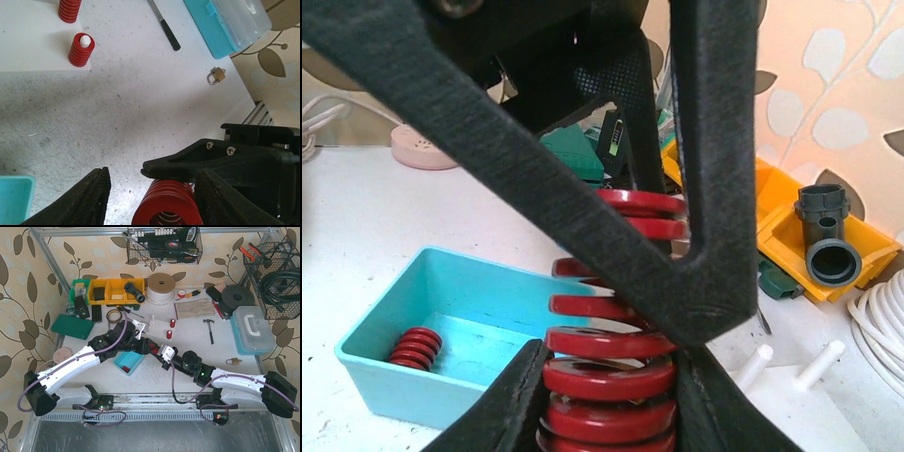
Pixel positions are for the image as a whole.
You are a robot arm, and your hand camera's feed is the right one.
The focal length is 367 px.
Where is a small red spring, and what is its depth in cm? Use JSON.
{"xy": [415, 348], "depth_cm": 26.3}
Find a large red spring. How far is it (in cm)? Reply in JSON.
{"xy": [612, 377], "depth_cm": 7.3}
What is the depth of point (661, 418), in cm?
7.3
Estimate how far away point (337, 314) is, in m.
0.303
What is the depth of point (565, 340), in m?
0.080
